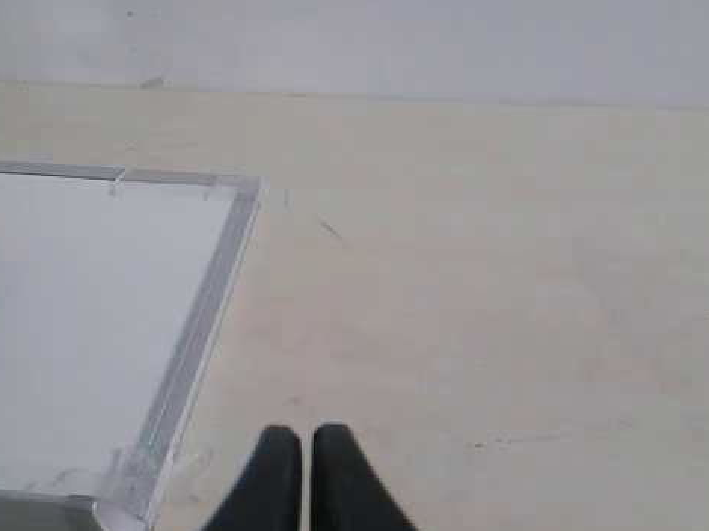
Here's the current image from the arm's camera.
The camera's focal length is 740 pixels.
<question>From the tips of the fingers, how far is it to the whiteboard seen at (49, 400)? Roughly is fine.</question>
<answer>around 26 cm</answer>
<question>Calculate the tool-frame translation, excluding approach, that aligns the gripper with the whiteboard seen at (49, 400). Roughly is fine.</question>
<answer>left by 12 cm, then down by 10 cm</answer>
